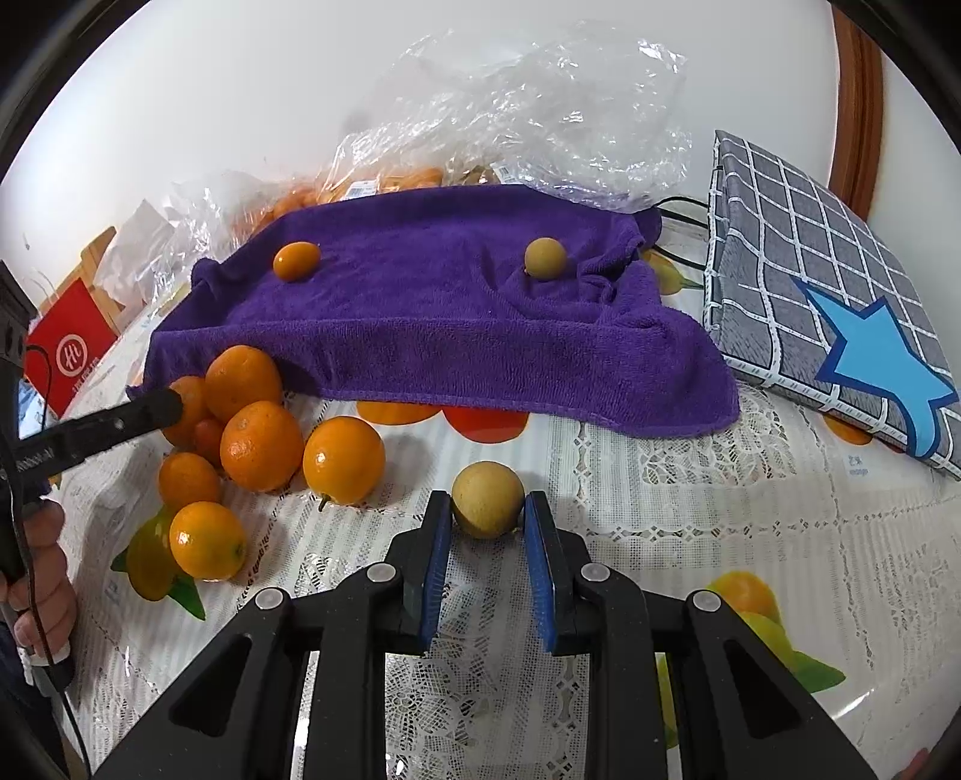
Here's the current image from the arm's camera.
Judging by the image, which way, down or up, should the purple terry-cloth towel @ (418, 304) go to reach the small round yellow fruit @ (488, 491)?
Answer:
down
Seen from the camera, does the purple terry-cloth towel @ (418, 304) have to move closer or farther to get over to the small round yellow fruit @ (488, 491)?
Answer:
closer
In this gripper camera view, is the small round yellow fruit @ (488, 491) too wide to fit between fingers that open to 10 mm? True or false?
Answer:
true
